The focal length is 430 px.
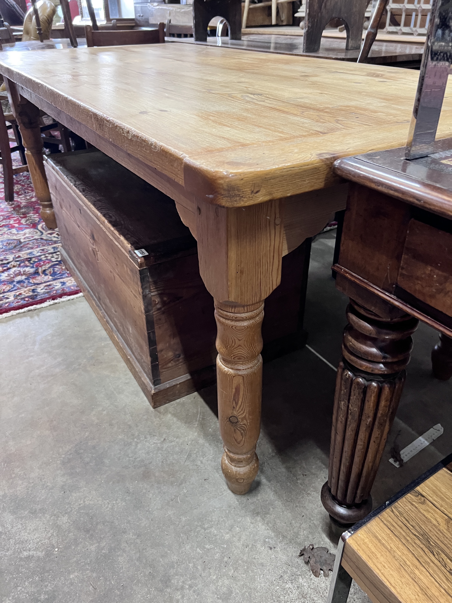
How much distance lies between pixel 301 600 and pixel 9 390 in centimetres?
99

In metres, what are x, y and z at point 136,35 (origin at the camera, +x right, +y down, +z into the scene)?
(-0.51, -1.51, 2.43)

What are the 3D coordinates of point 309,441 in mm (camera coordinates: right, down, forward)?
(216, 364, 1110)

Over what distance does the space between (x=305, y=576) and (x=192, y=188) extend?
2.50ft

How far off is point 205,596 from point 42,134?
3.77m

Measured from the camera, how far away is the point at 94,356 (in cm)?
143

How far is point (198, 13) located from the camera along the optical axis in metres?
2.25

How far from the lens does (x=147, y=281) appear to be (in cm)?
103

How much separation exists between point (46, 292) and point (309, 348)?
1.10 m

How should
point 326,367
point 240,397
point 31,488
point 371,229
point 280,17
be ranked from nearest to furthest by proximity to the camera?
point 371,229 → point 240,397 → point 31,488 → point 326,367 → point 280,17

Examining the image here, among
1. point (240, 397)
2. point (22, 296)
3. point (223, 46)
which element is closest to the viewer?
point (240, 397)

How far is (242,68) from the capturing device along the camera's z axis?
134cm

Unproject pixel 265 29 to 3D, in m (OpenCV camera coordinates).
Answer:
(0.31, -2.11, 3.33)

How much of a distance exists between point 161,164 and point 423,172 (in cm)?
33

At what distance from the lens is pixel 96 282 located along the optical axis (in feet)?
4.95

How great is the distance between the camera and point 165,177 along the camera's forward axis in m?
0.69

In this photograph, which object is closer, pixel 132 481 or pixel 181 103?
pixel 181 103

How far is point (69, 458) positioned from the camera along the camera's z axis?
108 centimetres

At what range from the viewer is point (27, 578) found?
83cm

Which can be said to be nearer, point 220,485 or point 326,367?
point 220,485

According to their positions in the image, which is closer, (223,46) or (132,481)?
(132,481)

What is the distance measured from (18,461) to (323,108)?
3.51 ft

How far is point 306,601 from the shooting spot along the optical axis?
789 millimetres
